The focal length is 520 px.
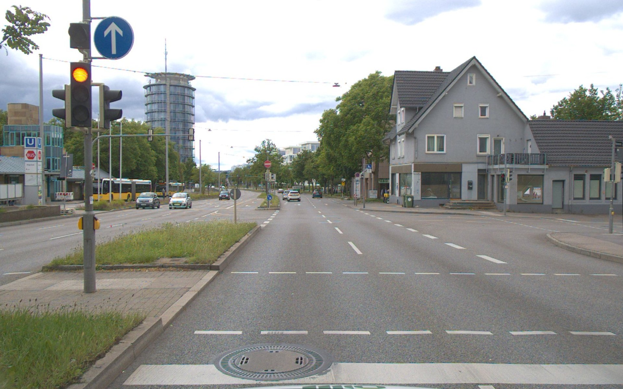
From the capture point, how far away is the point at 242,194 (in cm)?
1972

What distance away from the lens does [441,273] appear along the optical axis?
1001cm

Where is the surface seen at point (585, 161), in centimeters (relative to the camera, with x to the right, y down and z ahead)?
(2058, -219, 4011)

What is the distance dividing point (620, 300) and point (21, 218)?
28877 mm

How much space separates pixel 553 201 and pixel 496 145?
22.2 feet

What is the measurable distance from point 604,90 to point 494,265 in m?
45.9

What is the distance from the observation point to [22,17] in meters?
3.49

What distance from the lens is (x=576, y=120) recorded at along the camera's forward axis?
43422 millimetres

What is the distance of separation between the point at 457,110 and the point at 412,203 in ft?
27.4

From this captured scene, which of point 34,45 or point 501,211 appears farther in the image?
point 501,211

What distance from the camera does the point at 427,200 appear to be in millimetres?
43946

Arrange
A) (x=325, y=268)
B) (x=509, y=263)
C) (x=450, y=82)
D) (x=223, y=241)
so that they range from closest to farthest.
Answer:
1. (x=325, y=268)
2. (x=509, y=263)
3. (x=223, y=241)
4. (x=450, y=82)

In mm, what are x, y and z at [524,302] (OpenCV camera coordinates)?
(2963, 1510, 7458)

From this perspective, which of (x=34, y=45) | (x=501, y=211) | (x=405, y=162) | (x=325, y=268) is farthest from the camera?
(x=405, y=162)

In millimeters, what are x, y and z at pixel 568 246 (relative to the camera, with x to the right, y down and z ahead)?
(7265, 1526, 15078)

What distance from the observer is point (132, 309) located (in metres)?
6.62

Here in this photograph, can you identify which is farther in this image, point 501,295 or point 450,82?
point 450,82

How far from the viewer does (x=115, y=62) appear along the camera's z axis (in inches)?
296

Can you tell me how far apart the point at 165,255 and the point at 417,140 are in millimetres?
35341

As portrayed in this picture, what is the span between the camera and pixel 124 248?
11.0m

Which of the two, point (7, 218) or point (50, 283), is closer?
point (50, 283)

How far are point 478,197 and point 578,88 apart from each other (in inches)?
694

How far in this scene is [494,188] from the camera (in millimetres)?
43816
